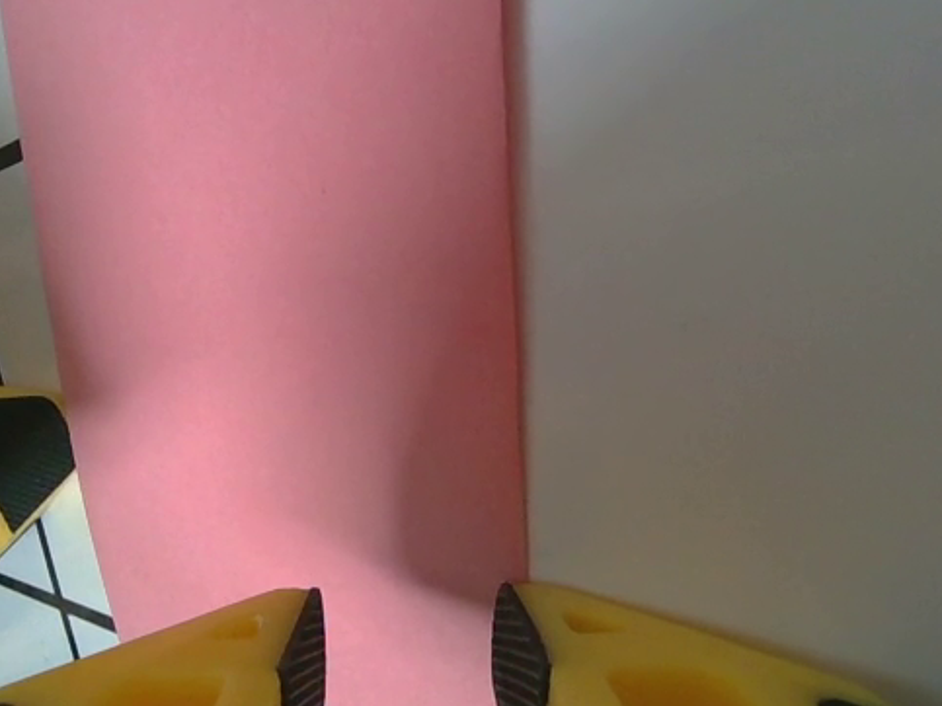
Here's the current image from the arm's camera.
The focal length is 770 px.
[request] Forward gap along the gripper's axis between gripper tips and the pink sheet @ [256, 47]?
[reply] 3 cm
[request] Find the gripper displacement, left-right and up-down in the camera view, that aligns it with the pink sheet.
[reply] Left 2 cm; up 6 cm
